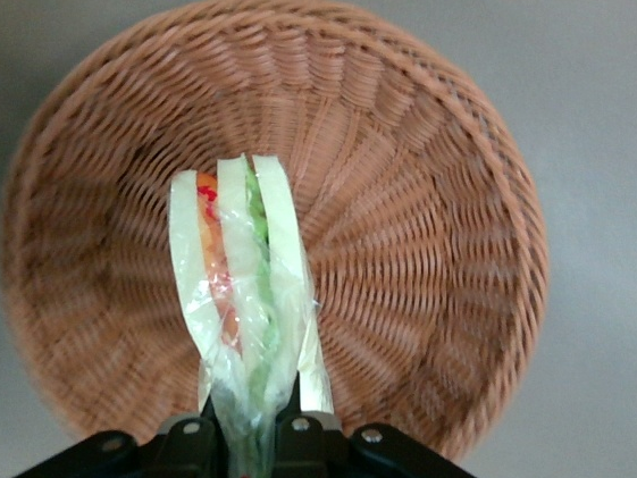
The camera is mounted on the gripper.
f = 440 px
| depth diff point (527, 430) - point (294, 11) | 0.10 meters |
| greater camera distance (point (193, 199), point (483, 380)) | point (483, 380) |
| point-to-point distance point (193, 199)–point (328, 452) | 0.09 meters |
| point (328, 452) depth | 0.11 meters |
